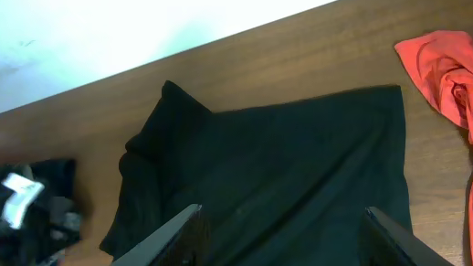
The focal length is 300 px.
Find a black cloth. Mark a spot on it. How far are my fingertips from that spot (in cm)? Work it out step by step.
Where the fingertips would meet: at (280, 220), depth: about 9.5 cm
Black cloth: at (285, 166), depth: about 52.4 cm
Ahead = object depth - fingertip depth = 52.4 - 9.5 = 42.9 cm
Right of the fingertips: about 0.7 cm
Down from the fingertips: about 6.2 cm
Distance = sqrt(ahead^2 + right^2 + down^2) = sqrt(42.9^2 + 0.7^2 + 6.2^2) = 43.4 cm
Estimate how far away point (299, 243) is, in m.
0.469
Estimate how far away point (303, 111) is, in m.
0.552
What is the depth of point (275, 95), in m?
0.586
